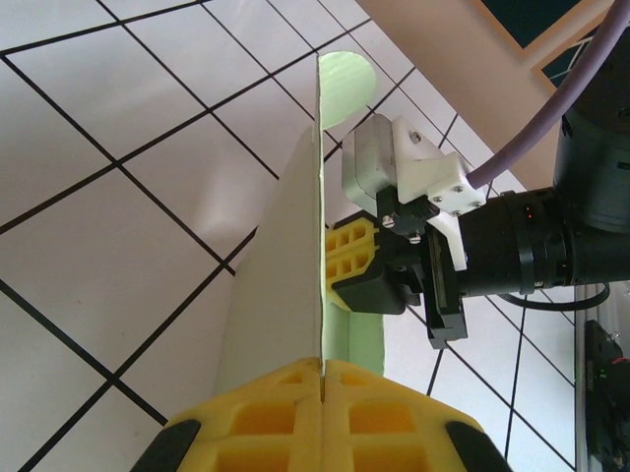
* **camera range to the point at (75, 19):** 29.7 cm.
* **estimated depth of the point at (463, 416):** 6.6 cm.
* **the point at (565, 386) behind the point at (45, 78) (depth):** 18.7 cm.
